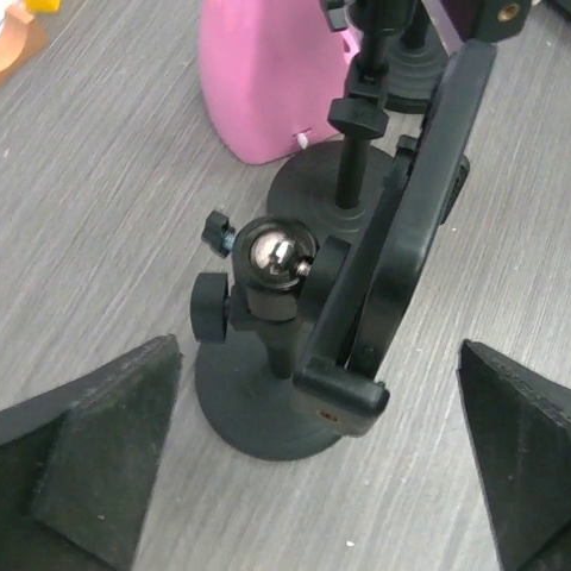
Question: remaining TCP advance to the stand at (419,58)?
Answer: 322 millimetres

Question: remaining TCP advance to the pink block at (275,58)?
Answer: 228 millimetres

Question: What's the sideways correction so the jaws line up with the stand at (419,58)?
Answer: 79 millimetres right

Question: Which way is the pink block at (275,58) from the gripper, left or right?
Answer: left

